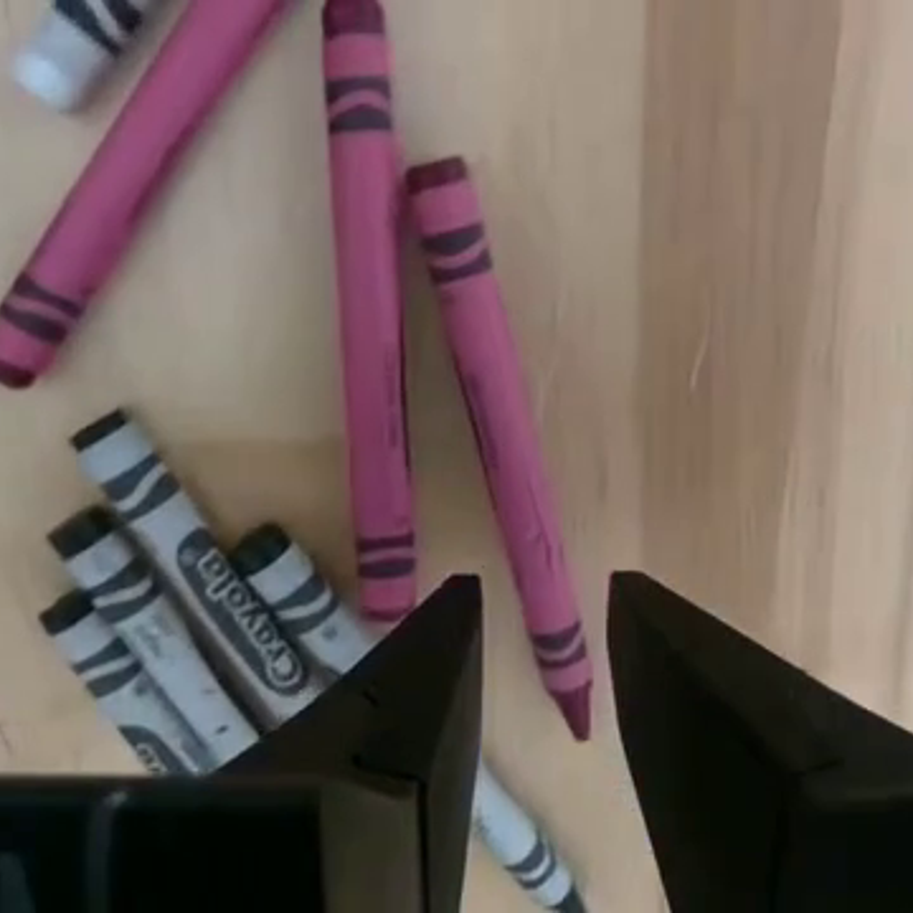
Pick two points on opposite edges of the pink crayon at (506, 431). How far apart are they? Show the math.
True size ~ 9.1 cm
Edges: (433, 162), (589, 735)
Apparent size = sqrt((589 - 433)**2 + (735 - 162)**2) = 594 px
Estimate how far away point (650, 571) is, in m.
0.132
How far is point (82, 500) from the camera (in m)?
0.117
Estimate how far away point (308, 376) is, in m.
0.117
